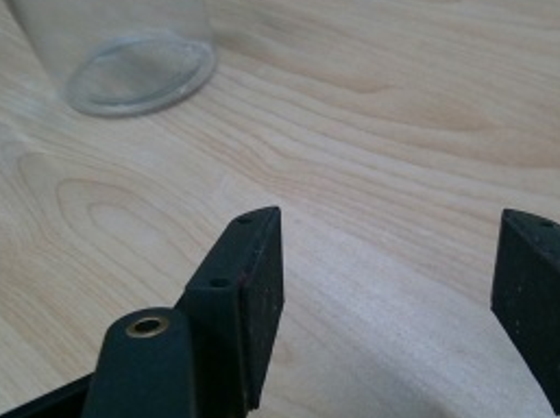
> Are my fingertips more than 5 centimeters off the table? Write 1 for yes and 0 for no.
0.
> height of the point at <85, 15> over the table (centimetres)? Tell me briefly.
It's 4.6 centimeters up.
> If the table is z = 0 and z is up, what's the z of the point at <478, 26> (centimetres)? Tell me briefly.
It's 0.0 centimeters up.
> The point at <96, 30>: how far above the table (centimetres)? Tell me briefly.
Its height is 4.0 centimeters.
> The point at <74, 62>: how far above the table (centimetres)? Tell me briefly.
It's 2.8 centimeters up.
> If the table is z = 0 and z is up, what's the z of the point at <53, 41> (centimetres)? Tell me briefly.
It's 3.7 centimeters up.
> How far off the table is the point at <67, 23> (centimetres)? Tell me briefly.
Its height is 4.4 centimeters.
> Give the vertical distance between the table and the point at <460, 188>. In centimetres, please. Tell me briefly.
Its height is 0.0 centimeters.
